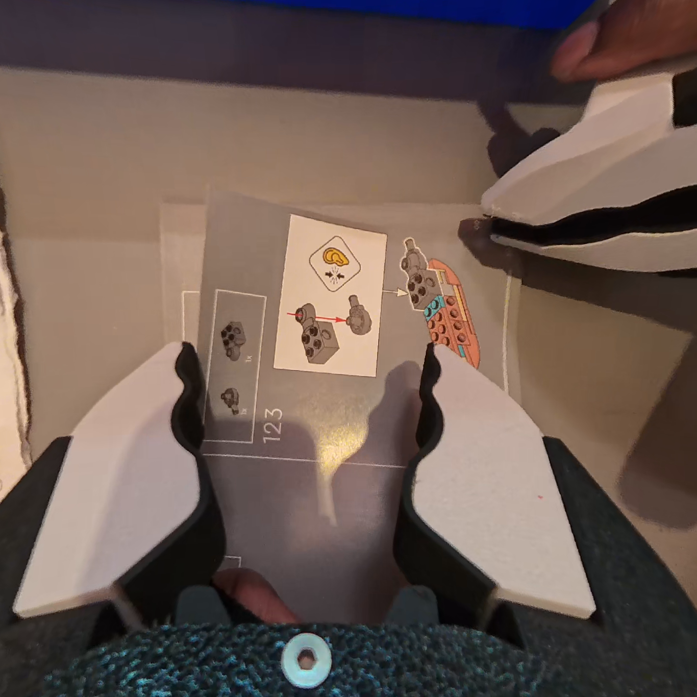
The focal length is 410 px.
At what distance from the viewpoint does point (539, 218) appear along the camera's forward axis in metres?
0.142

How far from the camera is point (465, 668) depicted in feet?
0.153

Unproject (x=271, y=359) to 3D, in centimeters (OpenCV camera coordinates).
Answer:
(-3.1, 0.5, 15.5)

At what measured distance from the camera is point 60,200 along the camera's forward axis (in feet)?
0.473

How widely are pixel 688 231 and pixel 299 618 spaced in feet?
0.598

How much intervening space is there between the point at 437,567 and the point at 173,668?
4.2 cm

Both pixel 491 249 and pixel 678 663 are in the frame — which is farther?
pixel 491 249

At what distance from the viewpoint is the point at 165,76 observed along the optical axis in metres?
0.155

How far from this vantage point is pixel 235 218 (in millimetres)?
157

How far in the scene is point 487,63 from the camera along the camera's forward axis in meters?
0.182

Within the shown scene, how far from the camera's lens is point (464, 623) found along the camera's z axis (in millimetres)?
66

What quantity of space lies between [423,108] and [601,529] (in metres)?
0.164

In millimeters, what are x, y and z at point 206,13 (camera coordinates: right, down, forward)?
(-54, -124, 160)

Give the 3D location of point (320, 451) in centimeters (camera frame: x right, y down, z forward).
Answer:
(-1.2, 4.0, 15.4)

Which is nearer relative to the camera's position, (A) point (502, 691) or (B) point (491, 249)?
(A) point (502, 691)

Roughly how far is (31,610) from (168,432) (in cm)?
3.8

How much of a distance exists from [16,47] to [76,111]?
0.029 metres

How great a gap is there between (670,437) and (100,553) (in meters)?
0.219

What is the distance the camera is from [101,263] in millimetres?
145

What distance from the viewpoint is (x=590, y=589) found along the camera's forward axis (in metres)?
0.061
